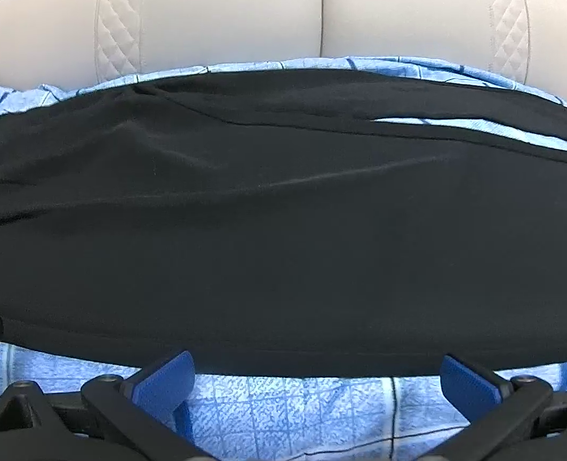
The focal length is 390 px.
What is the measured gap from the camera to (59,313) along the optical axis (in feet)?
0.639

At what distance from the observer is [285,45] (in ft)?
1.955

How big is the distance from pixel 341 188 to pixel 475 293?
4.27 inches

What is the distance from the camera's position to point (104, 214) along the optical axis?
0.240 metres

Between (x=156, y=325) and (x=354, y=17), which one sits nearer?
(x=156, y=325)

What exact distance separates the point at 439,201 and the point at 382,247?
61 mm

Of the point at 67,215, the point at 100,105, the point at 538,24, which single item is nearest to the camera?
the point at 67,215

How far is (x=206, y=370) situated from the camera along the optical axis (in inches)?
7.14

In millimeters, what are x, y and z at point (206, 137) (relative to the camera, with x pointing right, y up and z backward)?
(-63, 75, -314)

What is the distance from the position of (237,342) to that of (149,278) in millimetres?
63

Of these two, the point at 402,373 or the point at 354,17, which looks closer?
the point at 402,373

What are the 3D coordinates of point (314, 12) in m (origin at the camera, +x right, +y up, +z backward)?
(0.044, 0.359, -0.586)

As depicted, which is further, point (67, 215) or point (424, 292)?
point (67, 215)

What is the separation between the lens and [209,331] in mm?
190

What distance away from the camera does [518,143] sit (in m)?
0.309

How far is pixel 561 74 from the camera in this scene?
1.890ft

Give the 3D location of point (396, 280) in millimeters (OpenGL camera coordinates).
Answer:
(61, -27, -208)

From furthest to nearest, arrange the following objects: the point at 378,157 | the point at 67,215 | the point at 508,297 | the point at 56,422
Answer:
1. the point at 378,157
2. the point at 67,215
3. the point at 508,297
4. the point at 56,422

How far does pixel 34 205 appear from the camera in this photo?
0.807 feet

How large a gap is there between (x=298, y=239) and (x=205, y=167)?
9.5cm

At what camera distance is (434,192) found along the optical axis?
25.5cm

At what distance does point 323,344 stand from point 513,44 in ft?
2.151

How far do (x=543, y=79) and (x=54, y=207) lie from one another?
75.7cm
